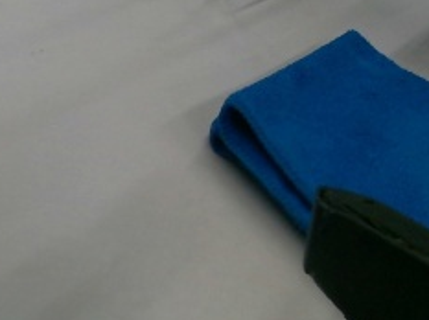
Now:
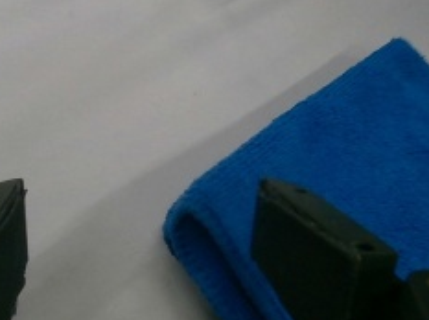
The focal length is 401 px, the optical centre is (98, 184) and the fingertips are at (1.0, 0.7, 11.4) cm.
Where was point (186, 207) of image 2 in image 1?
[229, 104]
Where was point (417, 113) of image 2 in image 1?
[366, 74]
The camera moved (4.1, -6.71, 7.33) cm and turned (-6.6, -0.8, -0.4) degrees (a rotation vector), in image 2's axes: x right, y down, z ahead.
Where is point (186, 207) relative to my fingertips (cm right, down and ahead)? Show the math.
Match in image 1: (229, 104)
Lens distortion: small
Corrected for the turn = (229, 104) rotated by (6.6, 0.8, 0.4) degrees = (240, 55)
Disparity in y = 55 - 207 = -152 px
Pixels from centre = 55 - 184 = -129 px
Depth = (focal length · move down - pixels from centre · move ahead) / disparity = (401 · (-6.71) - (-129) · 7.33) / (-152) = (-2690.71 - (-945.57)) / (-152) = -1745.14 / (-152) = 11.5 cm
Right of the camera = (x - centre x) · depth / focal length = (186 - 98) · 11.5 / 401 = 2.5 cm
Down from the camera = (y - centre y) · depth / focal length = (207 - 184) · 11.5 / 401 = 0.7 cm
Offset = (right, down, depth) - fingertips = (2.5, 0.7, 11.5) - (1.0, 0.7, 11.4) = (1.5, 0.0, 0.1) cm
Between the fingers? yes
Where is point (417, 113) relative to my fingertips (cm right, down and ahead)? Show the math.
Match in image 1: (366, 74)
Lens distortion: small
Corrected for the turn = (366, 74) rotated by (6.6, 0.8, 0.4) degrees = (386, 23)
Disparity in y = 23 - 113 = -90 px
Pixels from centre = 23 - 184 = -161 px
Depth = (focal length · move down - pixels from centre · move ahead) / disparity = (401 · (-6.71) - (-161) · 7.33) / (-90) = (-2690.71 - (-1180.13)) / (-90) = -1510.58 / (-90) = 16.8 cm
Right of the camera = (x - centre x) · depth / focal length = (417 - 98) · 16.8 / 401 = 13.4 cm
Down from the camera = (y - centre y) · depth / focal length = (113 - 184) · 16.8 / 401 = -3.0 cm
Offset = (right, down, depth) - fingertips = (13.4, -3.0, 16.8) - (1.0, 0.7, 11.4) = (12.4, -3.7, 5.4) cm
Between the fingers? no
